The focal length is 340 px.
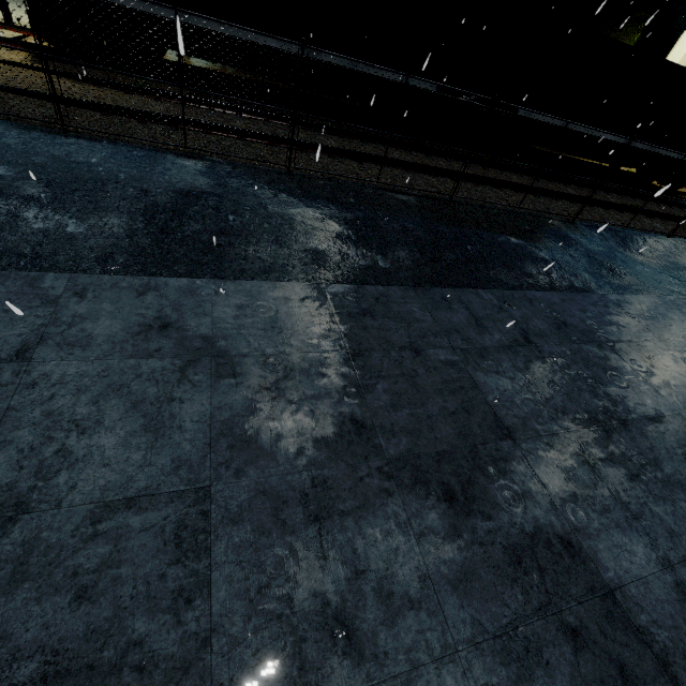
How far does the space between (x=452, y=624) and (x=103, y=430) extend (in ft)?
8.96

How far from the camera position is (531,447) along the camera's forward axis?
334 centimetres

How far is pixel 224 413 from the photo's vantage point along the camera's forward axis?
2.85 metres

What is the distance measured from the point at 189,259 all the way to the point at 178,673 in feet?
15.0

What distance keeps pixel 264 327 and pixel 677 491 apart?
4460 millimetres

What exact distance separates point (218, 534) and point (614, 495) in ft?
11.3

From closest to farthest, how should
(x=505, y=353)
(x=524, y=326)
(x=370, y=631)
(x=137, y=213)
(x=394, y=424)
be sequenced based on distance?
(x=370, y=631)
(x=394, y=424)
(x=505, y=353)
(x=524, y=326)
(x=137, y=213)

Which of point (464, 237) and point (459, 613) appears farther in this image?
point (464, 237)

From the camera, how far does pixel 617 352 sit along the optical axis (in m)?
5.01

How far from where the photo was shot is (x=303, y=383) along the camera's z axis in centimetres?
327

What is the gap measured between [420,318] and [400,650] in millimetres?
3315

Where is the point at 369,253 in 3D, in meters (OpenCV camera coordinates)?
(0.48, -1.62, 6.22)

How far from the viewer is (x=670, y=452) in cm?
374

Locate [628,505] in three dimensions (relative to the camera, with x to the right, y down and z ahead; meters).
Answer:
(2.60, 1.48, 3.12)

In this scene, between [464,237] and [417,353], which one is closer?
[417,353]

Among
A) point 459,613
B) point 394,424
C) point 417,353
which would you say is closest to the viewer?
point 459,613

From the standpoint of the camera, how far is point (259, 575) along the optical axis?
2.12 m

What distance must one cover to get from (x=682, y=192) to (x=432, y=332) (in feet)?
70.5

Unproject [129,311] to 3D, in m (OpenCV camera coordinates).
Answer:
(-2.13, -0.32, 3.42)

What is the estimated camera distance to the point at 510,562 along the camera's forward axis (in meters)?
2.52

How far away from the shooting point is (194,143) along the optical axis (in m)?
7.25

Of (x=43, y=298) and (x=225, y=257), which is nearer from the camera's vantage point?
(x=43, y=298)

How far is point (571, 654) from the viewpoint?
2.20m
